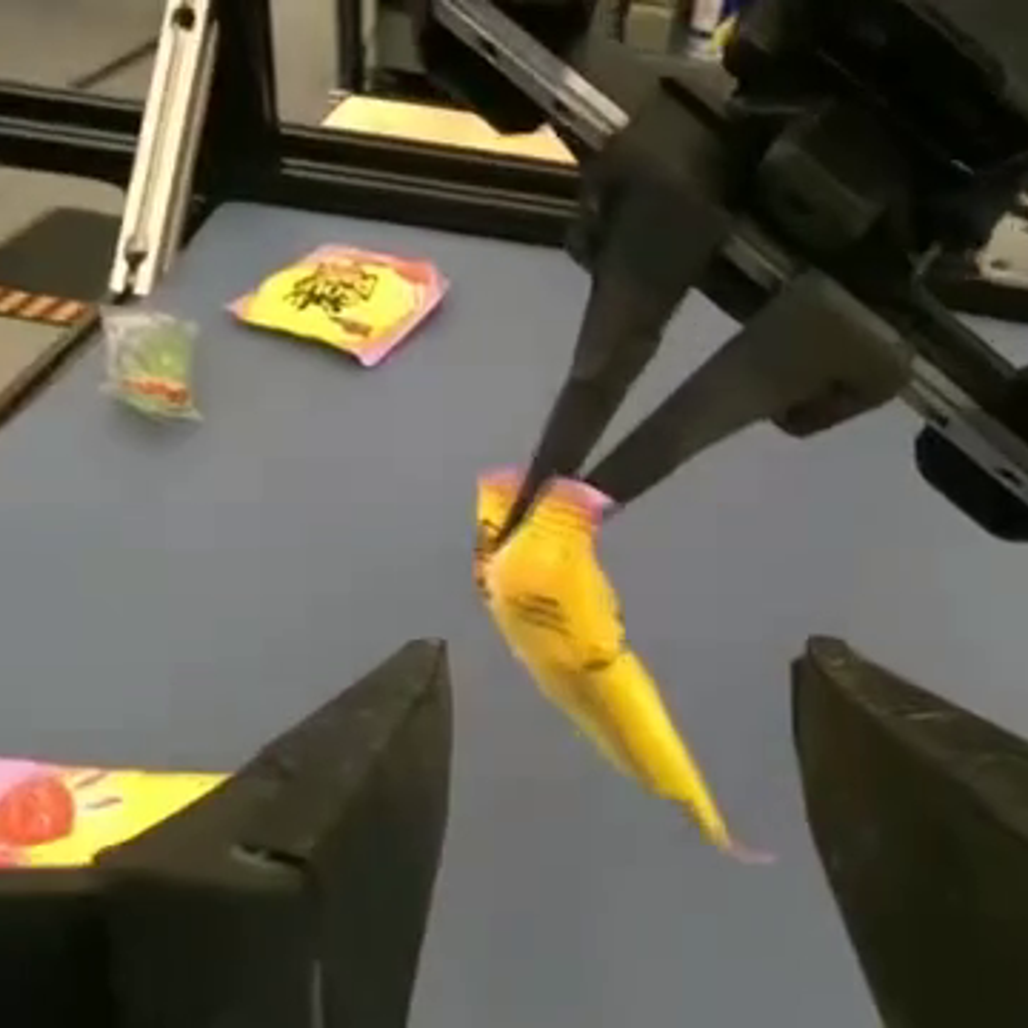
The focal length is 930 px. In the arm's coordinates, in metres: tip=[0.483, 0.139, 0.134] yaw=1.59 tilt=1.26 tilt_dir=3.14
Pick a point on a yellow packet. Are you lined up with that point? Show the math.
Yellow packet: pixel (543, 583)
Where the gripper would land if it went straight down: below the picture
Error right in the picture ≈ -0.008 m
Error up in the picture ≈ 0.043 m
Picture right, in the arm's axes = (cos(yaw), sin(yaw)) = (cos(1.59), sin(1.59)) = (-0.019, 1.000)
Picture up, in the arm's axes = (-sin(yaw), cos(yaw)) = (-1.000, -0.019)
Move = error right * picture right + error up * picture up = -0.008 * (-0.019, 1.000) + 0.043 * (-1.000, -0.019) = (-0.043, -0.009) m
New position = tip + move = (0.483, 0.139) + (-0.043, -0.009) = (0.440, 0.130) m
Distance to move = sqrt((-0.043)^2 + (-0.009)^2) = 0.044 m
Lined up (within 0.02 m)? 0.044 >= 0.02, so no
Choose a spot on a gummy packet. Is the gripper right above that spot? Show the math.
Gummy packet: pixel (149, 341)
Where the gripper would land if it went straight down: below the picture
Error right in the picture ≈ -0.158 m
Error up in the picture ≈ 0.252 m
Picture right, in the arm's axes = (cos(yaw), sin(yaw)) = (cos(1.59), sin(1.59)) = (-0.019, 1.000)
Picture up, in the arm's axes = (-sin(yaw), cos(yaw)) = (-1.000, -0.019)
Move = error right * picture right + error up * picture up = -0.158 * (-0.019, 1.000) + 0.252 * (-1.000, -0.019) = (-0.249, -0.163) m
New position = tip + move = (0.483, 0.139) + (-0.249, -0.163) = (0.234, -0.024) m
Distance to move = sqrt((-0.249)^2 + (-0.163)^2) = 0.298 m
Lined up (within 0.02 m)? 0.298 >= 0.02, so no
